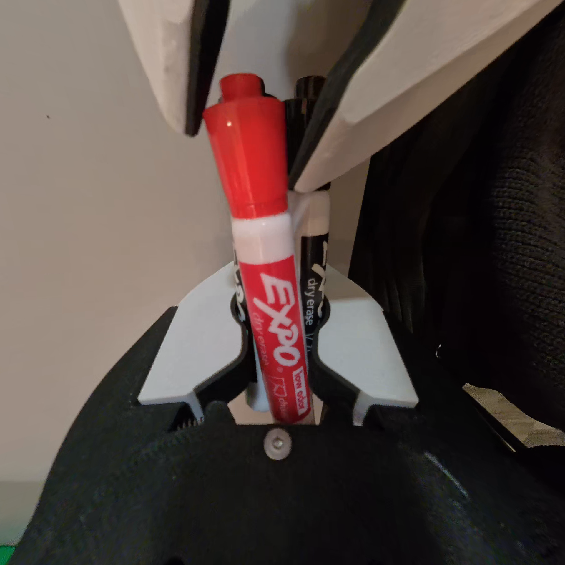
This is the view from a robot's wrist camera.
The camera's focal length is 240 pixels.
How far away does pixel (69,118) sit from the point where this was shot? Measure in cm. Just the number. 11.8
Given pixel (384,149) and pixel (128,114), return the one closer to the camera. pixel (128,114)
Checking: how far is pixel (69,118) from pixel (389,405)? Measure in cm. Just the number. 18.5
